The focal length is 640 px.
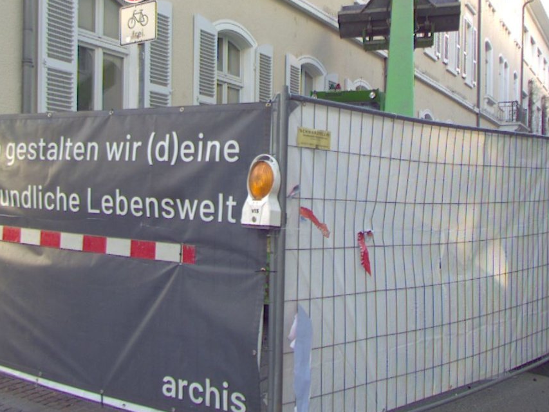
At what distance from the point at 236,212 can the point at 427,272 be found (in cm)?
150

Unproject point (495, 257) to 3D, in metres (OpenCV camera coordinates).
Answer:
(1.65, 0.37, 4.97)

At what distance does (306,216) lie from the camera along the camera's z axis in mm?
3454

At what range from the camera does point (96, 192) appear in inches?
154

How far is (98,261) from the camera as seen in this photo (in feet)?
13.0

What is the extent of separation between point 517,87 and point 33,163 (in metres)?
36.2

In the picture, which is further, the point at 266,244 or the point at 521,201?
the point at 521,201

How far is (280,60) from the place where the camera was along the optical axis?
11283mm

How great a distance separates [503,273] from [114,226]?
9.67 feet

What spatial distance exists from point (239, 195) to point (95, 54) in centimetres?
480

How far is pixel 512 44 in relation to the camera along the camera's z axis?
33377 millimetres

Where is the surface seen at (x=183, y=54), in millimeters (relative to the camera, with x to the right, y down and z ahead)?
(-1259, -2016, 8735)

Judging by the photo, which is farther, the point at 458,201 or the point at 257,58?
the point at 257,58

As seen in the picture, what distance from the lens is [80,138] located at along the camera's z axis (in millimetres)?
4018

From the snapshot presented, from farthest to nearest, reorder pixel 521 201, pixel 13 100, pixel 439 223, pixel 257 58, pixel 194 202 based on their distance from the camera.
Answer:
pixel 257 58, pixel 13 100, pixel 521 201, pixel 439 223, pixel 194 202

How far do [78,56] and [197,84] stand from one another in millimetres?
2122

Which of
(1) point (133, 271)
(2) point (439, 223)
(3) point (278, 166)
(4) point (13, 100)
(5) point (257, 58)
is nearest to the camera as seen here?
(3) point (278, 166)

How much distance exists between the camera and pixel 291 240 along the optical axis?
3404 millimetres

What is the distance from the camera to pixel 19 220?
4320 mm

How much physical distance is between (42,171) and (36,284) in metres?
0.74

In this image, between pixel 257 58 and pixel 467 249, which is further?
pixel 257 58

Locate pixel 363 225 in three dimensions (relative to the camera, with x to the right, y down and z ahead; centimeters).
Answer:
(53, 11, 387)

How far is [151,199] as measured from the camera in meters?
3.70
